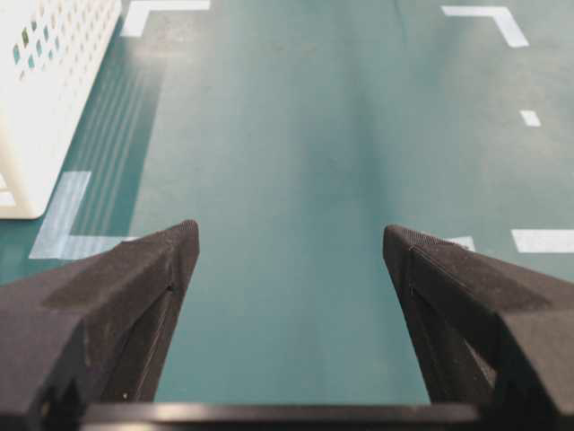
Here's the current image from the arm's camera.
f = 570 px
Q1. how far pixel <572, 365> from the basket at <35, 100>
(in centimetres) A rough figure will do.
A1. 31 cm or so.

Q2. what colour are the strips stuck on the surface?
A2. the strips are white.

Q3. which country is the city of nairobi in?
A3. kenya

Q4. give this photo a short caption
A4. gripper over a taped tabletop

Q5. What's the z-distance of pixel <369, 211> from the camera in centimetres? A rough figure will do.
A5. It's about 36 cm away.

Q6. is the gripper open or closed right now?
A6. open

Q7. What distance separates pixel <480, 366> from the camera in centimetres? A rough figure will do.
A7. I'd say 12 cm.

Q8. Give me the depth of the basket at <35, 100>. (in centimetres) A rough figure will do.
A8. Roughly 32 cm.

